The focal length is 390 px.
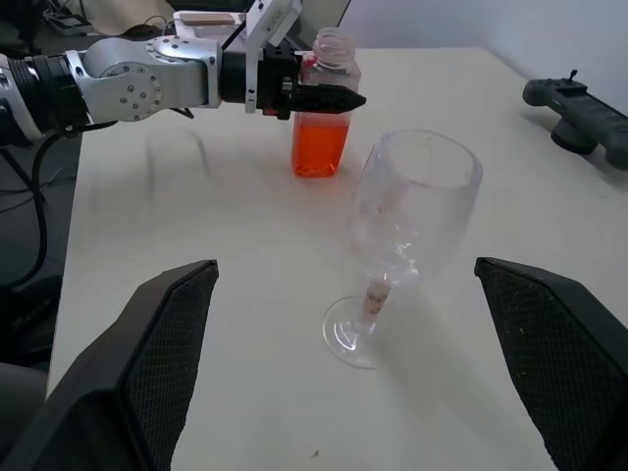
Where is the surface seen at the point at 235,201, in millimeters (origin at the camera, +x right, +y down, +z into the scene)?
(-79, -37, 415)

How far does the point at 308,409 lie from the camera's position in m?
0.273

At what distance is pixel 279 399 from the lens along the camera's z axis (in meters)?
0.275

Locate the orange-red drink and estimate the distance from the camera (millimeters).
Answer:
(320,148), 430 millimeters

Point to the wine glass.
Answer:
(412, 207)

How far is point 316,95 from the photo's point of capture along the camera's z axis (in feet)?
1.216

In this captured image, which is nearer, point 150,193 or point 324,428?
point 324,428

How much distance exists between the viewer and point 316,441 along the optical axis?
25.9 centimetres

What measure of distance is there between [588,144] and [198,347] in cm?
66.1

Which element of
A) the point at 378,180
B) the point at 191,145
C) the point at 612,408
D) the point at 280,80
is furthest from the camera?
the point at 191,145

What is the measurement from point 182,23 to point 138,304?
0.696 m

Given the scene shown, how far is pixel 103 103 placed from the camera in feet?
1.105

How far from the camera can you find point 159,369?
66 mm

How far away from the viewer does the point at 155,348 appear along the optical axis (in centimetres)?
6.5

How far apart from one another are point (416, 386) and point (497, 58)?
80.0 cm

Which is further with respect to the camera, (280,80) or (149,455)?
(280,80)

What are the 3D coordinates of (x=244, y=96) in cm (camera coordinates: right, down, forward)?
(-6.4, -13.8, 37.9)

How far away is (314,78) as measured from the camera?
0.377 metres

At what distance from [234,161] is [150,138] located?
112 millimetres
